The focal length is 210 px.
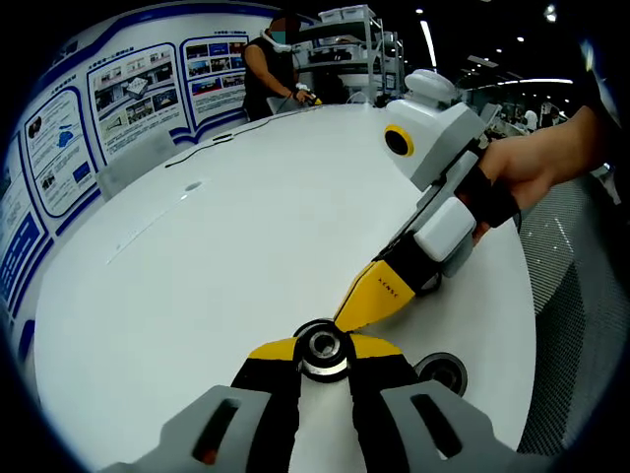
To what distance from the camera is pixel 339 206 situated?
0.269m

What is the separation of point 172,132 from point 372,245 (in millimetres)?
2264

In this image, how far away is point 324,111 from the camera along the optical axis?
1.041 m

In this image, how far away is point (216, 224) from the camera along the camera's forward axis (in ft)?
0.871

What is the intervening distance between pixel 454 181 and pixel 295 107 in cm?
168.4

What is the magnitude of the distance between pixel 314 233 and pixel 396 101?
0.159 m

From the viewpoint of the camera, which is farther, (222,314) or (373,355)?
(222,314)

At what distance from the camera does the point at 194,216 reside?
291mm

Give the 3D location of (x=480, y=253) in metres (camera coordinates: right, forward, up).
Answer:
(0.183, 0.186, -0.013)

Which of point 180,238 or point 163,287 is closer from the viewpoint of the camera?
point 163,287

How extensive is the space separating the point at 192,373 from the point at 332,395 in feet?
0.362

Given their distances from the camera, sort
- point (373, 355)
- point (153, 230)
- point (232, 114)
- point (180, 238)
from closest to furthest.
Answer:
point (373, 355)
point (180, 238)
point (153, 230)
point (232, 114)

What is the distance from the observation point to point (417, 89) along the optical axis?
108 mm

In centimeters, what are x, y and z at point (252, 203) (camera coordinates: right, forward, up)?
(-10.1, 29.6, 5.7)

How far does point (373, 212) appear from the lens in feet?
0.835

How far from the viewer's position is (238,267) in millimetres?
203

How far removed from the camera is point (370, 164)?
1.230 feet
